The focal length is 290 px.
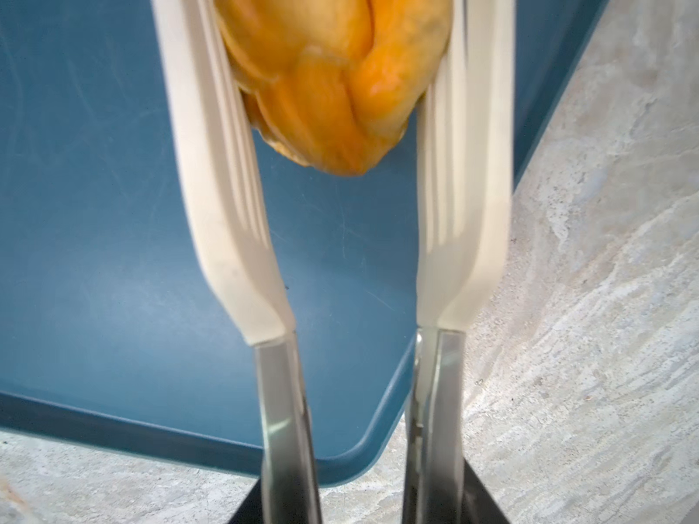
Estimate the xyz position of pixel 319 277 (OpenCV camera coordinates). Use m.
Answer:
(-0.015, 0.008, 0.149)

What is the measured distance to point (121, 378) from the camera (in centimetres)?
15.4

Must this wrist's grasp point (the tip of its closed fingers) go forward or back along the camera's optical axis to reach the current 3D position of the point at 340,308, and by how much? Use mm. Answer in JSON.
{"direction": "forward", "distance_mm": 64}

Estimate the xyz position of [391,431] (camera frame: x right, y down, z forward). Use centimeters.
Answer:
(2.5, 9.4, 16.7)

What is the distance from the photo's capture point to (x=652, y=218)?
16.1 centimetres

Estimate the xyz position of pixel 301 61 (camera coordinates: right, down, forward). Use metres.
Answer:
(-0.012, -0.046, 0.077)

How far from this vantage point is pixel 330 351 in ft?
0.526

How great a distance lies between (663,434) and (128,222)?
0.372 meters

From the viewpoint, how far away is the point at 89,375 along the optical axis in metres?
0.152

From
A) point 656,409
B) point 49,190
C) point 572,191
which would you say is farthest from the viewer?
point 656,409

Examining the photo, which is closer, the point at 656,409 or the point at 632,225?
the point at 632,225

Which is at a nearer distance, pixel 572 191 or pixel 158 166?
pixel 158 166

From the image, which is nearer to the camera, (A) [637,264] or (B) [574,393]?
(A) [637,264]

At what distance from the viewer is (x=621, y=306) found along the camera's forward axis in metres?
0.174

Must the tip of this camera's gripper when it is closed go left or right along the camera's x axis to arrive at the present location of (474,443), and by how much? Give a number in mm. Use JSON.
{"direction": "right", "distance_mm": 84}

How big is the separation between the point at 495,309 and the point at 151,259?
7.09 inches

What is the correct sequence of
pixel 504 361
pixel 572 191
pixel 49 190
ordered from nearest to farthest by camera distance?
pixel 49 190 < pixel 572 191 < pixel 504 361

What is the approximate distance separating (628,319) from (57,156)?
0.308 meters

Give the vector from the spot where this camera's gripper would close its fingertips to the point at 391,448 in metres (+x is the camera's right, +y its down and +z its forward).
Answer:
(0.026, 0.060, 0.098)

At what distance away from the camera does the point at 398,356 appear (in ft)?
0.541

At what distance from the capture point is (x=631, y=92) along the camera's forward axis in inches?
5.64

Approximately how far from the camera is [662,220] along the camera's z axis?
0.161 meters

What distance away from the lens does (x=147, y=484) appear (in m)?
0.179

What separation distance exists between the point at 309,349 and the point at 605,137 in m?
0.184

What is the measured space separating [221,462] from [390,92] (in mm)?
191

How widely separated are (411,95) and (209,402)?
0.170 metres

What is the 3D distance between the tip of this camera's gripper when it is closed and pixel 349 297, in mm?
73
